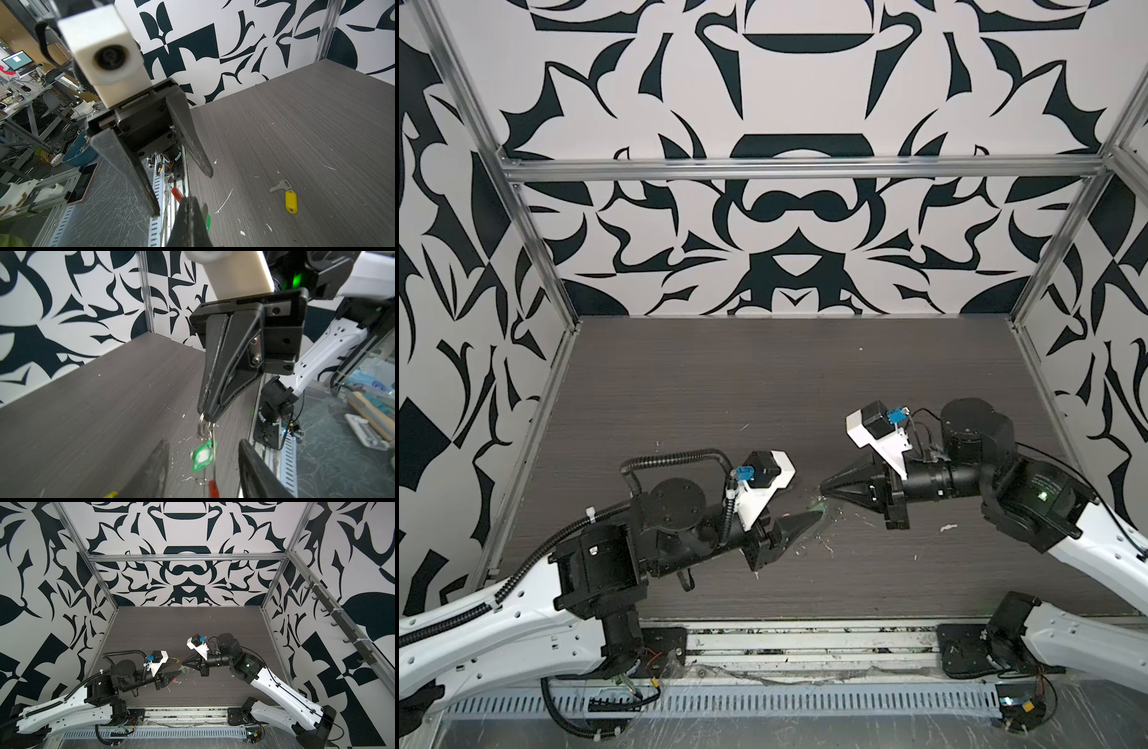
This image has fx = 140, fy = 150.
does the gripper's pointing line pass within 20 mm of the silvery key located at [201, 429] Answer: yes
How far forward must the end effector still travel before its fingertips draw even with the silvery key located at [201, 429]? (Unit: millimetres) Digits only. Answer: 7
